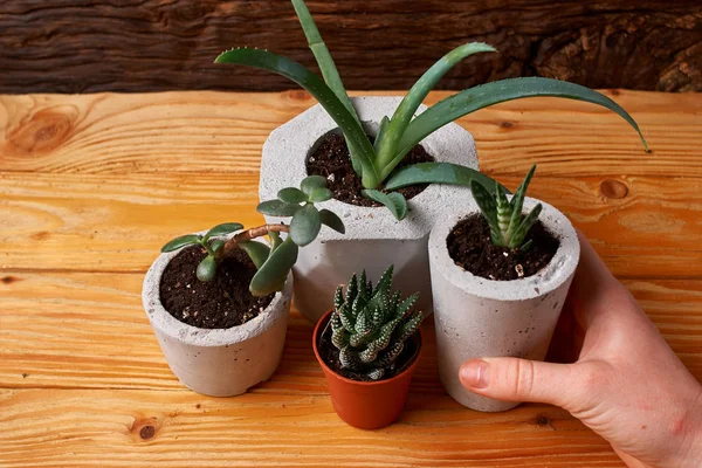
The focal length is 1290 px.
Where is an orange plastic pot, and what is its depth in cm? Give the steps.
Position in the image: (365, 393)
Opposite edges: (312, 346), (399, 415)
Apparent span = √((399 - 312)² + (415 - 346)²) = 111 px
True span ≈ 5.8 cm
Depth = focal length · true span / apparent span = 1290 · 5.8 / 111 = 67.4 cm
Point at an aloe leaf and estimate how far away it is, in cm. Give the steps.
Position in the image: (493, 98)
Opposite edges: (411, 122), (619, 105)
Apparent span = √((619 - 411)² + (122 - 105)²) = 209 px
True span ≈ 11.0 cm
Depth = focal length · true span / apparent span = 1290 · 11.0 / 209 = 67.9 cm
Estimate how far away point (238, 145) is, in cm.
84.1
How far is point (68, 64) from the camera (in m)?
0.94
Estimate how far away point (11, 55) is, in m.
0.93
